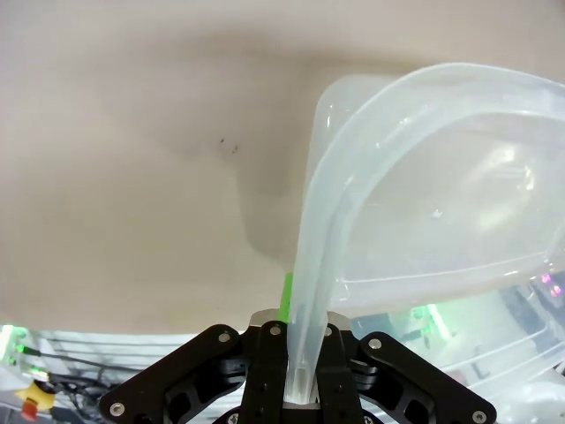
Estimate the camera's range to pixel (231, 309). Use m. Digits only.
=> 0.234
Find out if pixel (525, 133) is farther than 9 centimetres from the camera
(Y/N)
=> Y.
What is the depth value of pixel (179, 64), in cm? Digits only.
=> 14.0
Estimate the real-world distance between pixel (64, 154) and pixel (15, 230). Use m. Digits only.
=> 0.079
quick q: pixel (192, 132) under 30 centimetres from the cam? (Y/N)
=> Y.
